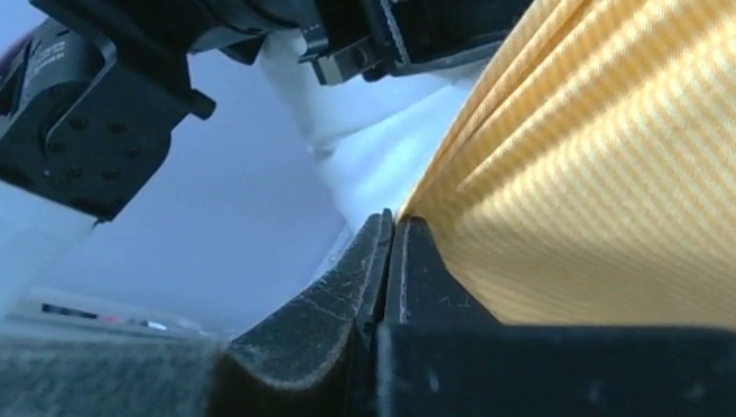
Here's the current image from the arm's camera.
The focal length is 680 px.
**Need depth of the spot at pixel (x=615, y=238) from the camera.
(a) 197 millimetres (b) 130 millimetres**
b

**what depth is the spot at pixel (x=447, y=192) at
(a) 69 millimetres (b) 296 millimetres (c) 143 millimetres (d) 34 millimetres**
c

**In this picture, how far from the camera is the spot at pixel (x=207, y=315)?
(a) 1294 millimetres (b) 839 millimetres**
b

**How far away from the viewer does the spot at pixel (x=476, y=259) sit?
(a) 91 millimetres (b) 35 millimetres (c) 57 millimetres (d) 147 millimetres**
d

**The spot at pixel (x=13, y=10) vs the spot at pixel (x=91, y=310), which is nearer the lens?
(a) the spot at pixel (x=91, y=310) (b) the spot at pixel (x=13, y=10)**
b

